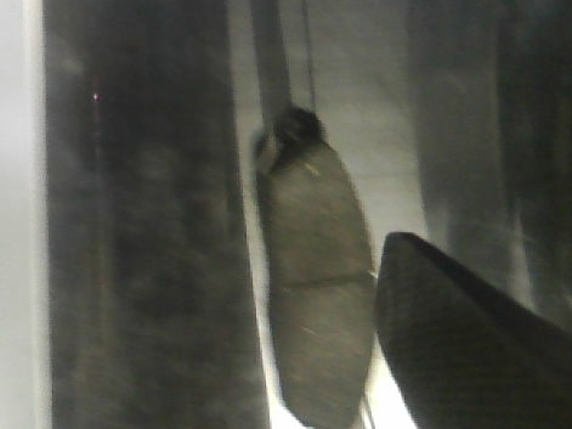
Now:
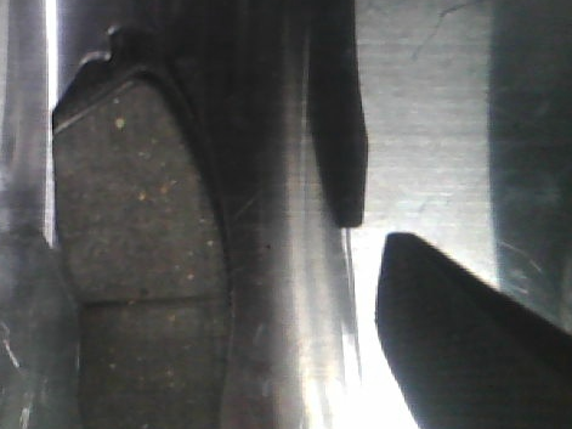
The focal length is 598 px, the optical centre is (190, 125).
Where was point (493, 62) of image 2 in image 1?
[497, 125]
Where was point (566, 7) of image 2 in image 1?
[530, 92]
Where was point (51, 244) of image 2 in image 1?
[251, 259]
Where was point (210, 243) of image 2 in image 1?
[364, 238]
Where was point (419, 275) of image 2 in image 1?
on the gripper
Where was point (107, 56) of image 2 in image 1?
[286, 133]
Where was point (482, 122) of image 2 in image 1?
[498, 161]
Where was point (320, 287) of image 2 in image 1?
hidden
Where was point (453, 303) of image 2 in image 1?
on the gripper
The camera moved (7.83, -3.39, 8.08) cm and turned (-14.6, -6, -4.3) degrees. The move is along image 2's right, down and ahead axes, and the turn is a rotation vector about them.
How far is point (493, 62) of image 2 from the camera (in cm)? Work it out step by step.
In image 1: (497, 125)
Lens distortion: small
Without the rotation = (497, 125) rotated by (14.6, 6, 4.3) degrees = (597, -8)
Disparity in x = 597 - 493 = 104 px
Pixels from centre = 597 - 190 = 407 px
Depth = (focal length * move right - pixels from centre * move ahead) / disparity = (598 * 7.83 - 407 * 8.08) / 104 = (4682.34 - 3288.56) / 104 = 1393.78 / 104 = 13.4 cm
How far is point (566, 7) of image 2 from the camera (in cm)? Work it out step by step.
In image 1: (530, 92)
Lens distortion: small
Without the rotation = (530, 92) rotated by (14.6, 6, 4.3) degrees = (644, -43)
Disparity in x = 644 - 566 = 78 px
Pixels from centre = 644 - 190 = 454 px
Depth = (focal length * move right - pixels from centre * move ahead) / disparity = (598 * 7.83 - 454 * 8.08) / 78 = (4682.34 - 3668.32) / 78 = 1014.02 / 78 = 13.0 cm
